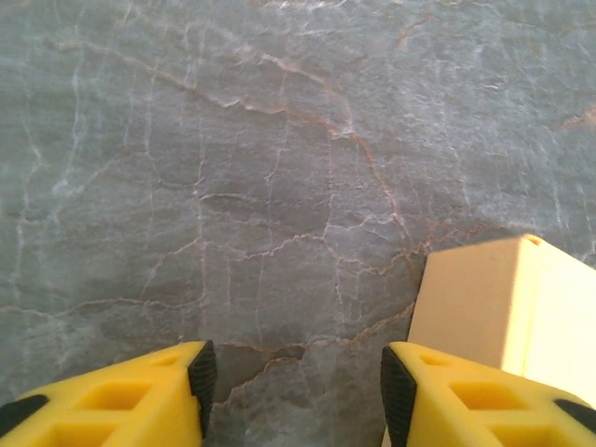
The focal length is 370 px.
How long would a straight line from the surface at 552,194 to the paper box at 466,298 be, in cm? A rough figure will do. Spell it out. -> ten centimetres
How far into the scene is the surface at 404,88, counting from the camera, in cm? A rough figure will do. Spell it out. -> fifteen centimetres
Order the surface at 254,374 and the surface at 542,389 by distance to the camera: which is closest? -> the surface at 542,389
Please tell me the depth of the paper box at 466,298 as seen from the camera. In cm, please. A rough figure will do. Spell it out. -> eleven centimetres
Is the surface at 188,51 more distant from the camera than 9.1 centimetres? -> yes
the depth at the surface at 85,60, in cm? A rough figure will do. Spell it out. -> eleven centimetres
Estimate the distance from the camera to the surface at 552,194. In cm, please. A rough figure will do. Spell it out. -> seventeen centimetres
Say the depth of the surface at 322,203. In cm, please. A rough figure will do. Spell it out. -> thirteen centimetres
